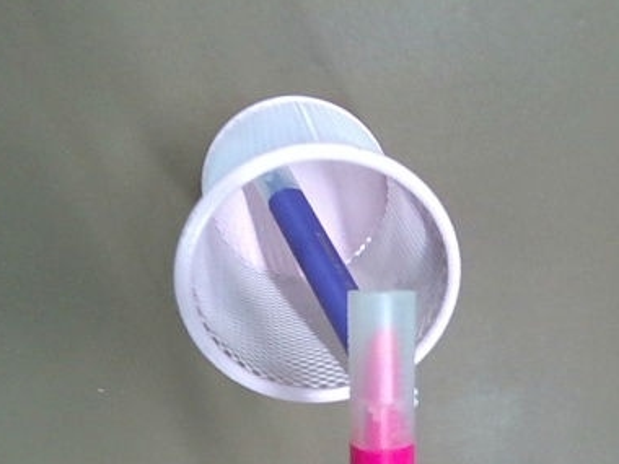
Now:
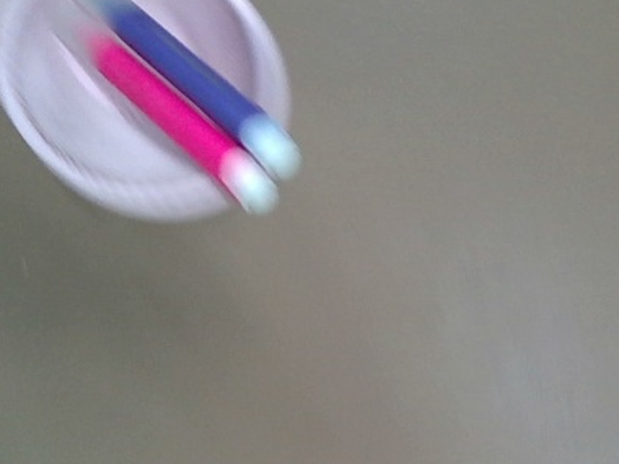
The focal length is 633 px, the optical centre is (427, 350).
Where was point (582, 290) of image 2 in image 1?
out of view
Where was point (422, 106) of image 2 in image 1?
[546, 296]
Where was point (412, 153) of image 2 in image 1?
[524, 337]
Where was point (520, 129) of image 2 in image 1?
out of view
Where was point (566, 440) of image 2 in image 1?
out of view
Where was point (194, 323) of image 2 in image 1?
out of view
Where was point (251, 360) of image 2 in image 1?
out of view
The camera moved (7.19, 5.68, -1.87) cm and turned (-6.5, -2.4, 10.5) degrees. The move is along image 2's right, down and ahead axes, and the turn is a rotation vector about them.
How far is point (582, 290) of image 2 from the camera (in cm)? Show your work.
Same point in image 1: out of view, so can't triangulate
Depth ≈ 46.8 cm
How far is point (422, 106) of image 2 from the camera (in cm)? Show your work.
Same point in image 1: (546, 296)
Lens distortion: small
Without the rotation = (546, 296) rotated by (6.5, 2.4, -10.5) degrees = (557, 198)
Shift in x = 557 − 422 = 135 px
Pixels from centre = 557 − 427 = 130 px
Depth = (focal length × move right − pixels from centre × move ahead) ÷ shift = (633 × 7.19 − 130 × (-1.87)) ÷ 135 = (4551.27 − (-243.1)) ÷ 135 = 4794.37 ÷ 135 = 35.5 cm
